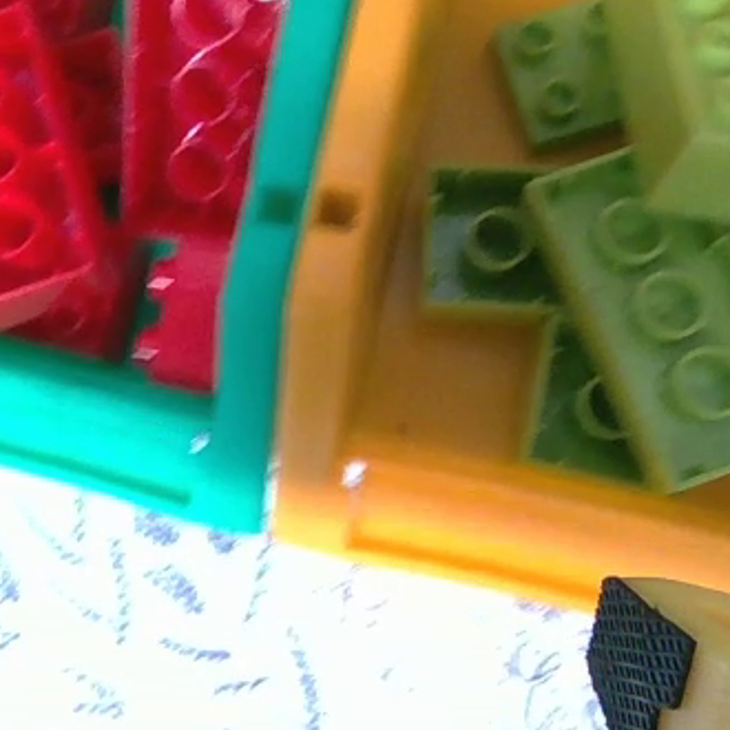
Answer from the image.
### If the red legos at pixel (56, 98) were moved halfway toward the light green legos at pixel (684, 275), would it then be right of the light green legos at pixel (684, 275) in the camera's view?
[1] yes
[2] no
2

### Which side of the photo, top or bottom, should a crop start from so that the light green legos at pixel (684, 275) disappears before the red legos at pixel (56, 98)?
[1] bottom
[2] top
1

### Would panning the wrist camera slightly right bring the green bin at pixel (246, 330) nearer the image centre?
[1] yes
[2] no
2

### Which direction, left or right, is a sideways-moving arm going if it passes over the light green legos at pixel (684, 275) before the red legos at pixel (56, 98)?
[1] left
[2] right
1

